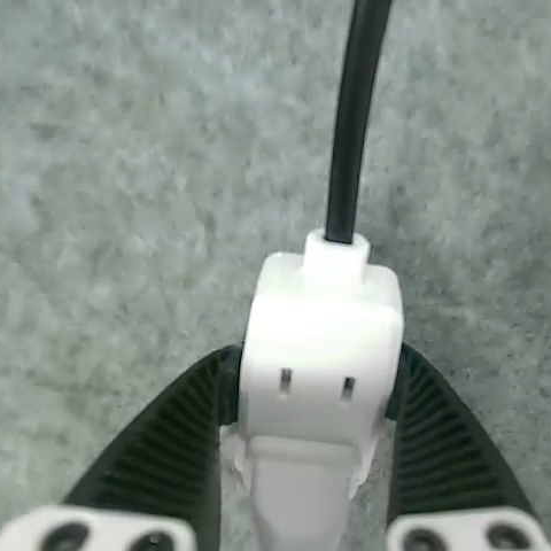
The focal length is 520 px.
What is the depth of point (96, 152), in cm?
12.0
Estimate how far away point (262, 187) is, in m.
0.126
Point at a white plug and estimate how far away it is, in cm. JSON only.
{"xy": [299, 383], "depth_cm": 11.1}
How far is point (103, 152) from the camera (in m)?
0.120
